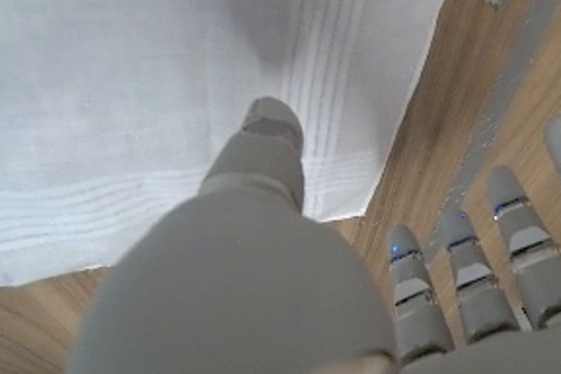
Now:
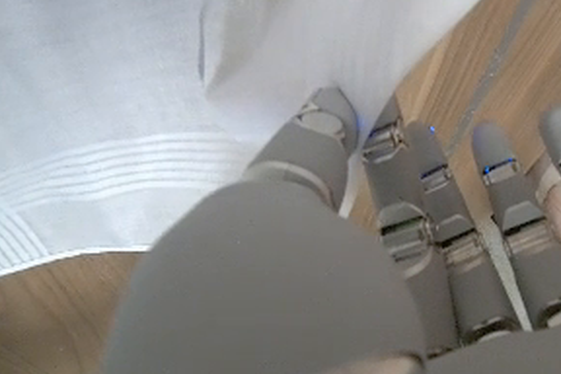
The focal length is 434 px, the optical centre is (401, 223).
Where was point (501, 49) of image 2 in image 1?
[496, 108]
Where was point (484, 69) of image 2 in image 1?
[469, 135]
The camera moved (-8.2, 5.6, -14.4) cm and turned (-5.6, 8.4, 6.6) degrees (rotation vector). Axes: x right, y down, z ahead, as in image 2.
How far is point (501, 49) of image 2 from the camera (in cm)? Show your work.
In image 1: (496, 108)
Lens distortion: small, but non-square pixels can throw off triangulation
Depth: about 39.7 cm
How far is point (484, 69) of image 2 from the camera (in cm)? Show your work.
In image 1: (469, 135)
Lens distortion: small, but non-square pixels can throw off triangulation
Depth: about 40.8 cm
